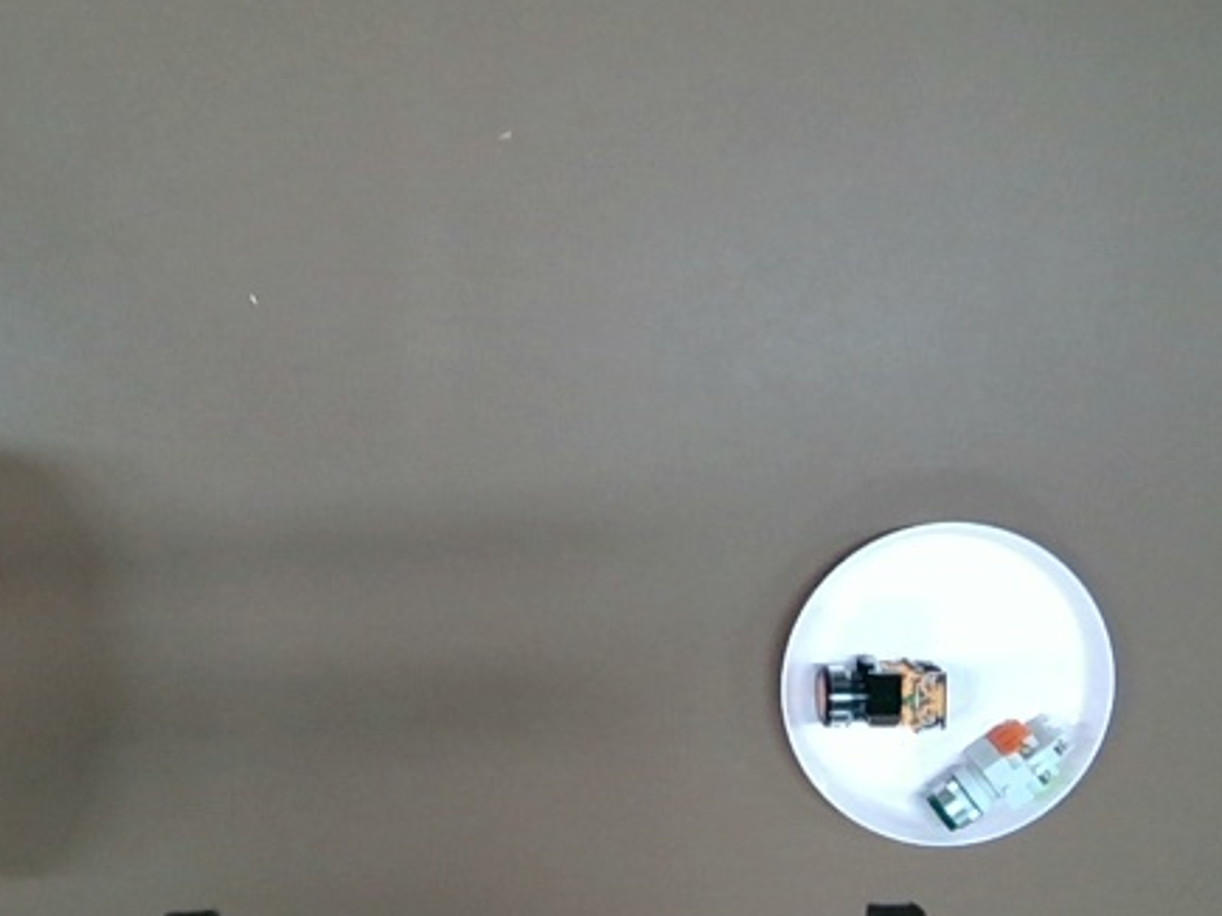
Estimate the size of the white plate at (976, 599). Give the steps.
True size ≈ 18.4 cm
Edges: (782, 684), (1113, 684)
Apparent size = 1113 - 782 = 331 px
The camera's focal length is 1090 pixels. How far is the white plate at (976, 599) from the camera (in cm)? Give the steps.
Distance = focal length * true size / apparent size = 1090 * 18.4 / 331 = 60.6 cm
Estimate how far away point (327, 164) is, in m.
0.60
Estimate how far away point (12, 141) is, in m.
0.60
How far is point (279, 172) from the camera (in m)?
0.60
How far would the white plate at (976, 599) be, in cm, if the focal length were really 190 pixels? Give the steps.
Distance = focal length * true size / apparent size = 190 * 18.4 / 331 = 10.6 cm
